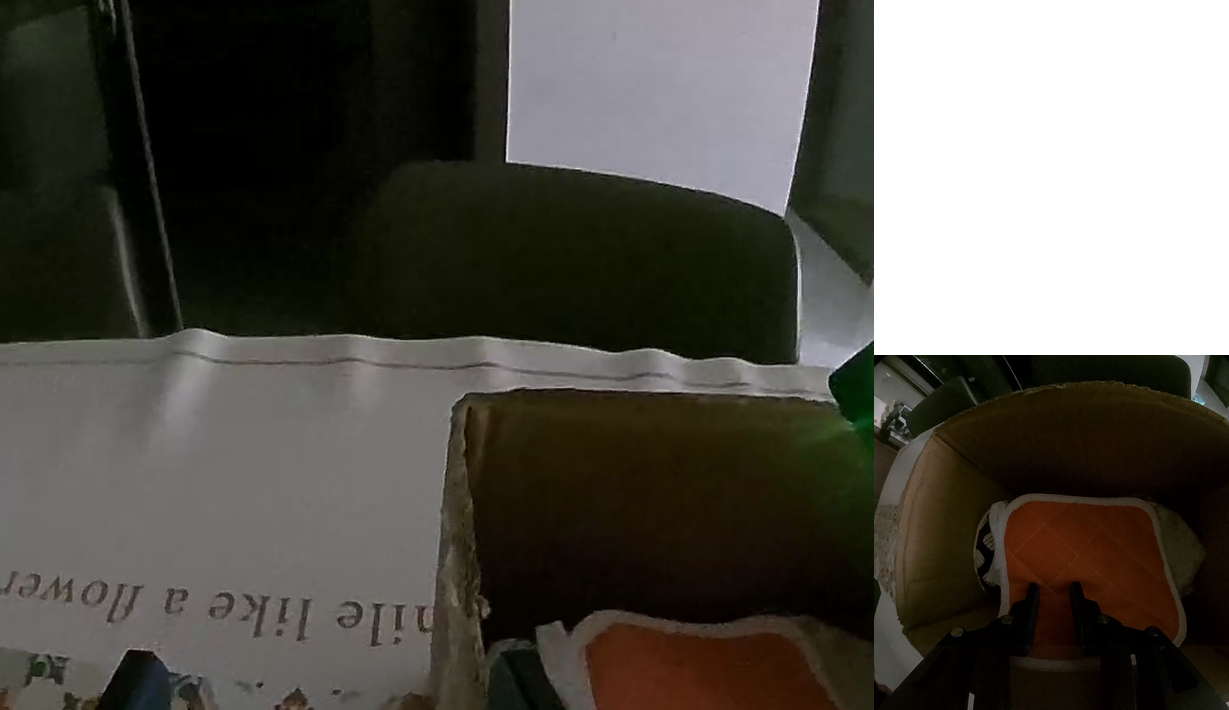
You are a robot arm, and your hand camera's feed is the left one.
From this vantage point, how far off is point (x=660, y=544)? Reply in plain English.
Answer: Its depth is about 25.4 cm.
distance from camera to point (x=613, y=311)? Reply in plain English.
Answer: Roughly 55.3 cm.
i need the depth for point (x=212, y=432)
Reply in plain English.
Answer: It's roughly 43.7 cm from the lens.
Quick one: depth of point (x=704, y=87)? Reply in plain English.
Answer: The camera is 120.5 cm from point (x=704, y=87).
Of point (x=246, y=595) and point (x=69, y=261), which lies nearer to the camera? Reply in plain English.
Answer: Point (x=246, y=595) is closest.
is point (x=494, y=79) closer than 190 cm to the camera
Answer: Yes
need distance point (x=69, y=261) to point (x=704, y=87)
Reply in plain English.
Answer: It's about 114.6 cm.
